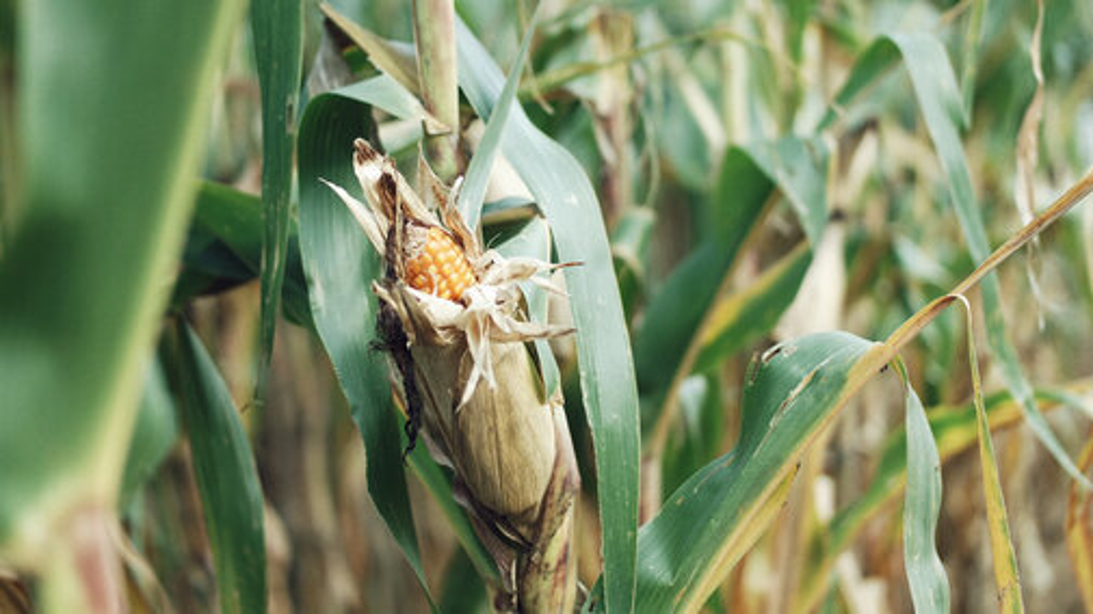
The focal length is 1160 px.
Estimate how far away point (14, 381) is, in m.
0.326
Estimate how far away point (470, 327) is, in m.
0.472
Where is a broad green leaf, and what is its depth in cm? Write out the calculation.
Location: (351, 297)
Edge pixels: (317, 98), (425, 586)
Span in the image = sqrt((425 - 317)**2 + (586 - 98)**2) = 500 px
True span ~ 24.0 cm
Depth = focal length * true span / span in the image = 1160 * 24.0 / 500 = 55.7 cm
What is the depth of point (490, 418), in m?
0.498
